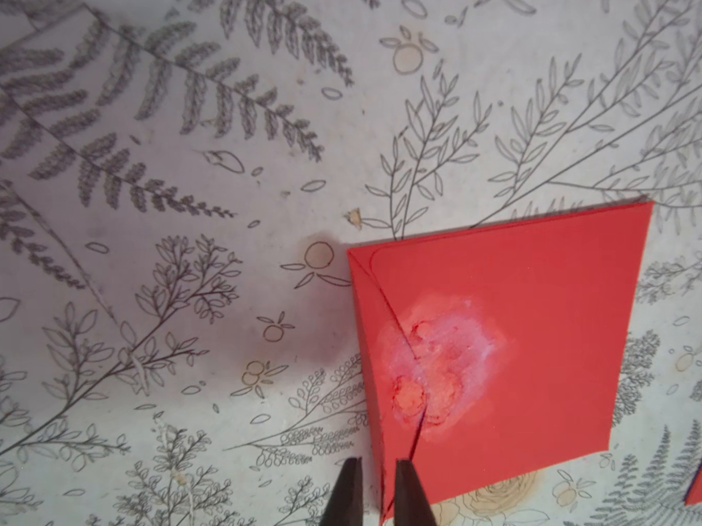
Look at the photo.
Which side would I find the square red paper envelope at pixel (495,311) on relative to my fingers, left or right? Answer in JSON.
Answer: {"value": "right"}
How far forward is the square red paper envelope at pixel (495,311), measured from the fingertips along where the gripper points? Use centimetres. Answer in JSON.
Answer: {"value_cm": 4}
